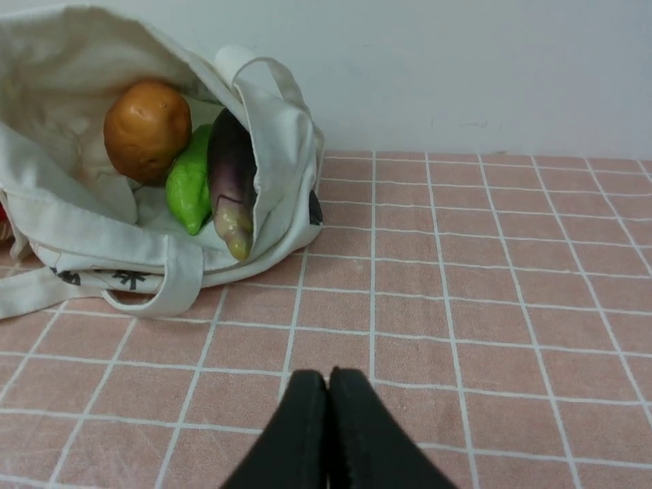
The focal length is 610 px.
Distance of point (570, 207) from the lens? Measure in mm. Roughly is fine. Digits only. 514
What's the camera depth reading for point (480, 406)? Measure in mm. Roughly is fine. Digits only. 103
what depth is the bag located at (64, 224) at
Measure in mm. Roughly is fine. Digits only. 343
